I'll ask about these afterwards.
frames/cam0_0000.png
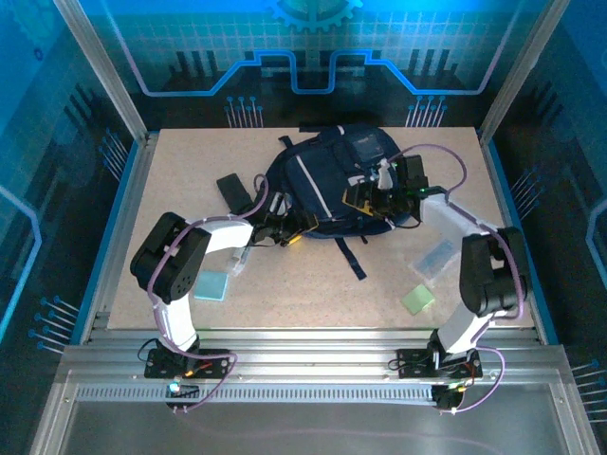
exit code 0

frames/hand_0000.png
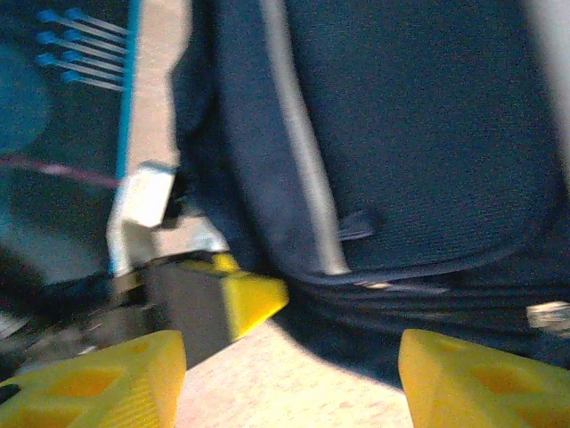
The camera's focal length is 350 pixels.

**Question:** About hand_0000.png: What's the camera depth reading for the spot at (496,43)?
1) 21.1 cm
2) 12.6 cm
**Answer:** 2

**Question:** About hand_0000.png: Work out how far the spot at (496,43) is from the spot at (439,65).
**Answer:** 2.0 cm

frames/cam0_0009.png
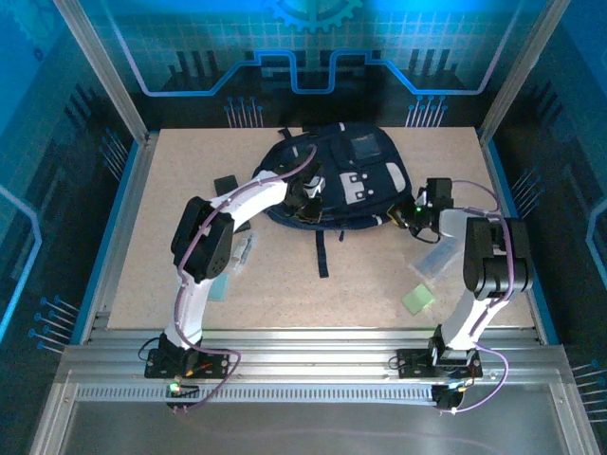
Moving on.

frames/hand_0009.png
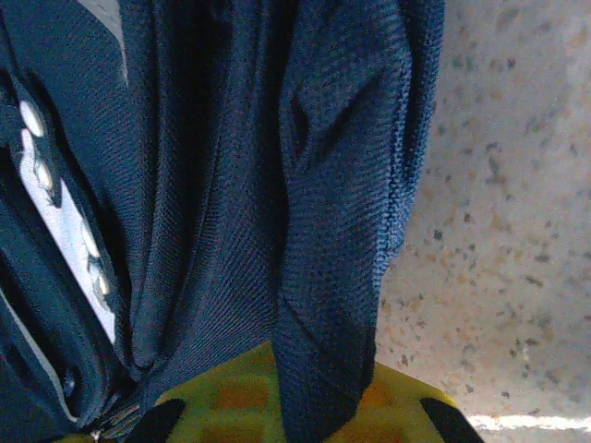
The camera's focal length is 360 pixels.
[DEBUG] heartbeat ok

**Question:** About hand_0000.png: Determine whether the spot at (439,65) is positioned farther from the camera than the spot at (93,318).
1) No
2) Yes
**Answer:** 1

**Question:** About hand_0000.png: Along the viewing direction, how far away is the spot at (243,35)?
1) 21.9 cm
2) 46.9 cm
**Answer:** 1

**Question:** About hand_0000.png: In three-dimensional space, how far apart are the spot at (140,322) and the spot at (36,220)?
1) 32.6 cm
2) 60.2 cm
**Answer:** 2

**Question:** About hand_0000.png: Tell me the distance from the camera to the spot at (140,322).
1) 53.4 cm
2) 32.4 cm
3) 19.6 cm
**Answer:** 3

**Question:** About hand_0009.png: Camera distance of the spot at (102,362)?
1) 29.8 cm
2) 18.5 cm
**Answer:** 2

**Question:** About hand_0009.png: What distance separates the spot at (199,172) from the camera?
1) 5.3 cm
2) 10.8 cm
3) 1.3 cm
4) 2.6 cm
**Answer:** 2

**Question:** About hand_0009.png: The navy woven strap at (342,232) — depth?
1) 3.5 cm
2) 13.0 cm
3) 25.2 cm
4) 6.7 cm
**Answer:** 4

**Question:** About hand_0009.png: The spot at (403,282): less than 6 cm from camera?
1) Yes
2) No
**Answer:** 2

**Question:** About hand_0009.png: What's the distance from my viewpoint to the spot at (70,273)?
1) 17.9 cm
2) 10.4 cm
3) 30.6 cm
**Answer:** 1

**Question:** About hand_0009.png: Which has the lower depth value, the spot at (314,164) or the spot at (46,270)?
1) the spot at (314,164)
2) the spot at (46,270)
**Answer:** 1

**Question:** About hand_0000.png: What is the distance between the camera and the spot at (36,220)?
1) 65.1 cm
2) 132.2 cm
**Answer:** 1

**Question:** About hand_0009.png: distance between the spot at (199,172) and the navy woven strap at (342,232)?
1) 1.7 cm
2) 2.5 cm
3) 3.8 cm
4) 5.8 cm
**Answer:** 4

